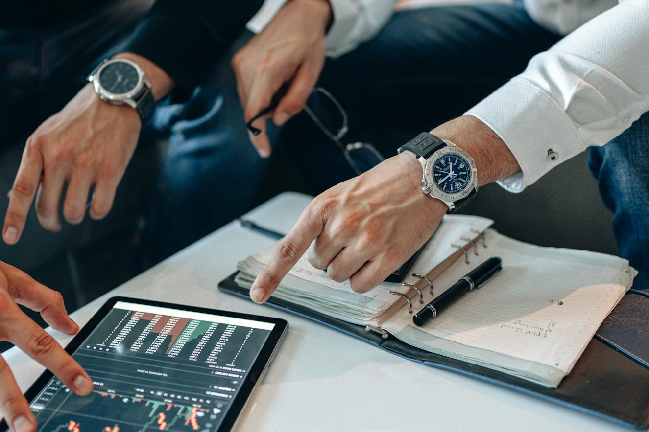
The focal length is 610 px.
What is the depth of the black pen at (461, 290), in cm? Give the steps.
Edges: (413, 322), (501, 260)
Physical size across the line of sight ≈ 12.7 cm
Apparent size = sqrt((501 - 413)^2 + (322 - 260)^2) = 108 px
Depth = focal length * physical size / apparent size = 610 * 12.7 / 108 = 71.7 cm
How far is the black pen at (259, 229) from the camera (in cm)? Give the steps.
Edges: (238, 220), (282, 238)
Physical size across the line of sight ≈ 7.5 cm
Apparent size = sqrt((282 - 238)^2 + (238 - 220)^2) = 48 px
Depth = focal length * physical size / apparent size = 610 * 7.5 / 48 = 95.3 cm
